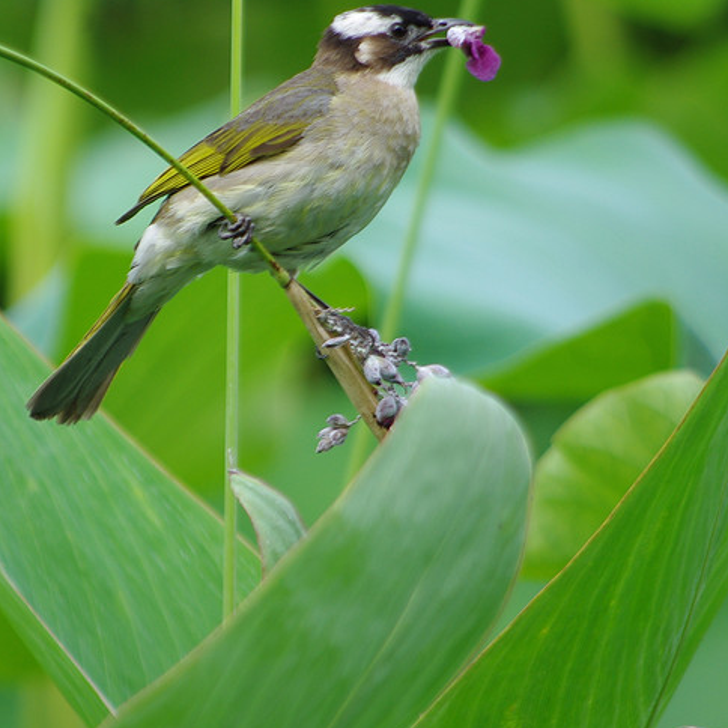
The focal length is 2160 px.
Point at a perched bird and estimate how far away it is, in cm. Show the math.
Location: (274, 181)
Endpoints: (30, 412), (467, 21)
Apparent span = √((467 - 30)² + (412 - 21)²) = 586 px
Physical span ≈ 18.1 cm
Distance from the camera = focal length × physical span / apparent span = 2160 × 18.1 / 586 = 66.7 cm
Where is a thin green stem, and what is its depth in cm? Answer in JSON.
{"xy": [230, 277], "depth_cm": 66.2}
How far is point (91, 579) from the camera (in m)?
0.768
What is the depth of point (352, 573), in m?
0.600
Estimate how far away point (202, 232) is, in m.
0.652
